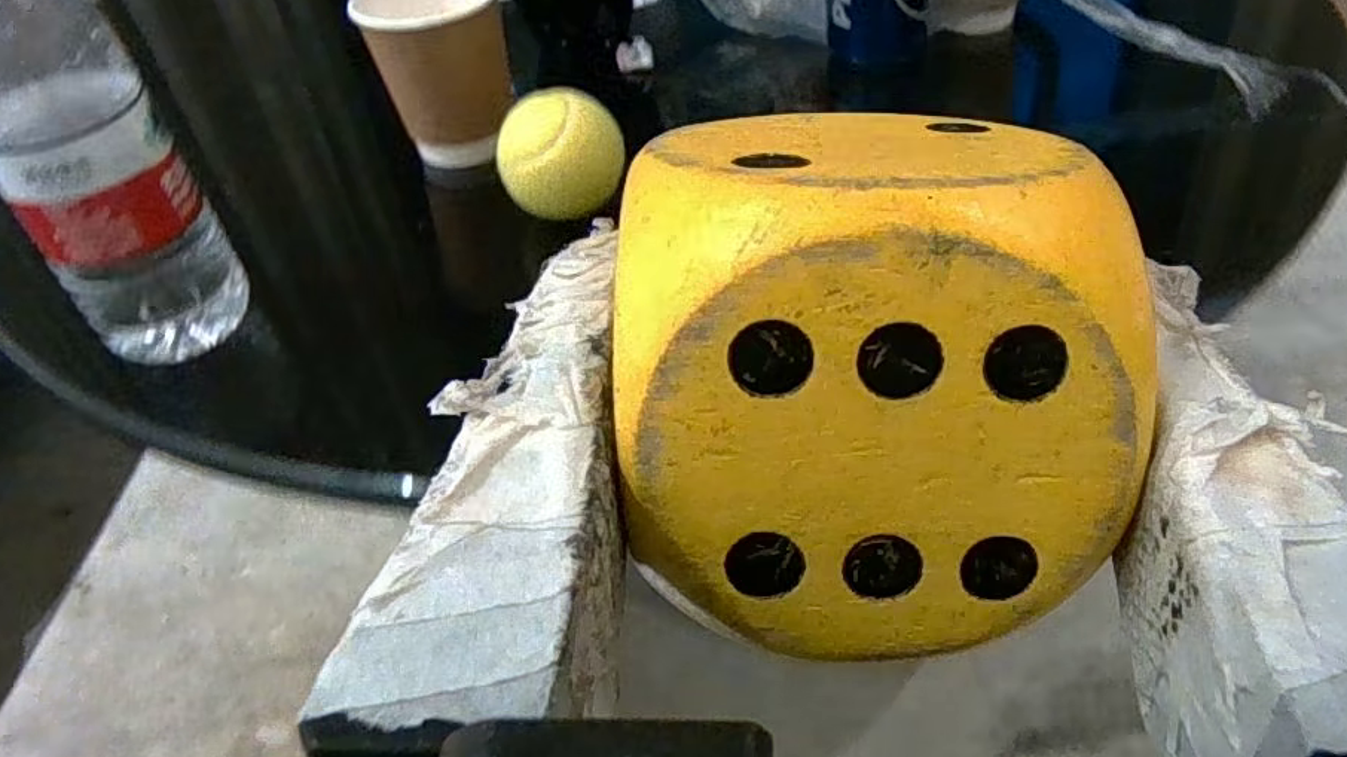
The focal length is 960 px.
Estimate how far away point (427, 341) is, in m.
0.451
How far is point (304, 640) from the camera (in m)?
0.823
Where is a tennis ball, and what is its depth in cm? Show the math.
Position in the image: (559, 137)
Edge pixels: (560, 88), (560, 219)
Size in pixels = 219 − 88 = 131 px
Actual size ≈ 6.6 cm
Distance = focal length × actual size / size in pixels = 960 × 6.6 / 131 = 48.4 cm
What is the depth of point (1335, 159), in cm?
52.4
